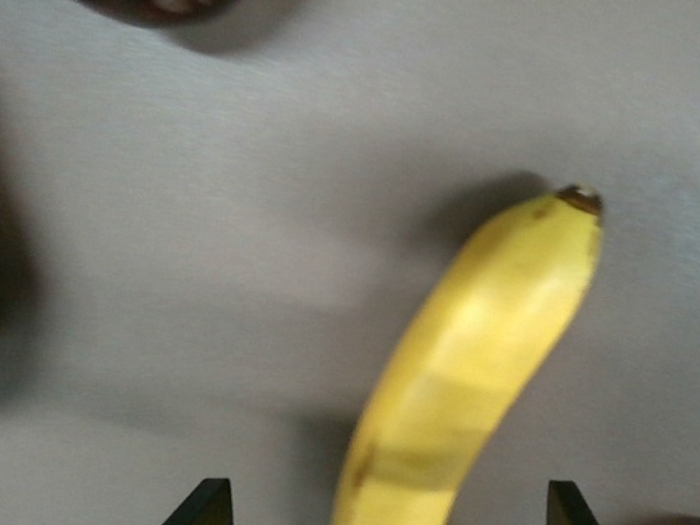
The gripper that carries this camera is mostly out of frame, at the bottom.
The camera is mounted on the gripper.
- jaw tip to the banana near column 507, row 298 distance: 7.4 cm
